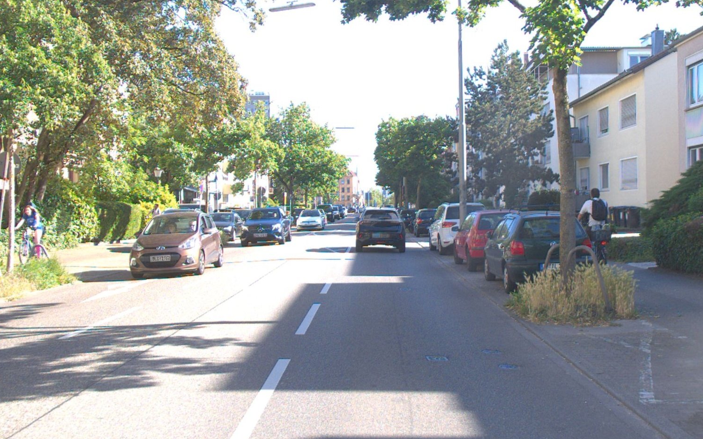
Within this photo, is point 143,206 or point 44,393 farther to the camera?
point 143,206

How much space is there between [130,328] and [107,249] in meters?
22.2

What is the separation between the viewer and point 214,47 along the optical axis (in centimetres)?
2743

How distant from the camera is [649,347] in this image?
8248 millimetres

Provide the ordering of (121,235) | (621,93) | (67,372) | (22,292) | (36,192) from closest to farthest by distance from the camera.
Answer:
(67,372) < (22,292) < (36,192) < (121,235) < (621,93)

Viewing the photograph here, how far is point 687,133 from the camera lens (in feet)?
97.5

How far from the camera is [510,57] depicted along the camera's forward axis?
4774cm

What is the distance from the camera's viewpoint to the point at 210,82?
101ft

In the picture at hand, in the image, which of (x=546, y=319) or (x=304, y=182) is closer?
(x=546, y=319)

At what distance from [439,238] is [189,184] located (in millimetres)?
37575

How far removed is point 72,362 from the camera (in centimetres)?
799

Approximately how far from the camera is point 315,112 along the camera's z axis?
75.8 meters

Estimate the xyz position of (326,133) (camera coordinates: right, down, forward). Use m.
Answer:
(-2.47, -8.09, 75.03)

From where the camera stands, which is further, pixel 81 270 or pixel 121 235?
pixel 121 235

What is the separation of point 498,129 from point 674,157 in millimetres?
10368

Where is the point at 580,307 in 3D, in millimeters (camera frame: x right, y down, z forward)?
(3176, 1158, 10368)

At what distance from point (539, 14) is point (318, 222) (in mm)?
43181

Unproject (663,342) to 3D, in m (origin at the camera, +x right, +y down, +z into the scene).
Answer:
(3.56, 1.34, 8.48)

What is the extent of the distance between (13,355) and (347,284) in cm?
804

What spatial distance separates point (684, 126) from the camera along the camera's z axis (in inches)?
1183

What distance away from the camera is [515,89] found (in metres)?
46.8

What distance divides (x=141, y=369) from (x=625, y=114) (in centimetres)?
3770

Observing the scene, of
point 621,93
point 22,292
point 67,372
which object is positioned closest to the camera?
point 67,372
